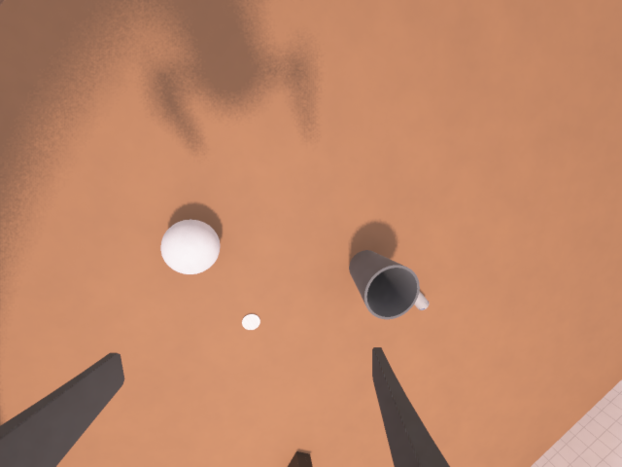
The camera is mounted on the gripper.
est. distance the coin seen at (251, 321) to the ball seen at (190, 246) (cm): 14.5
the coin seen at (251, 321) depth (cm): 37.8
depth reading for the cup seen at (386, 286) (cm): 37.0
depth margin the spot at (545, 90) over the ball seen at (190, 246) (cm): 9.6
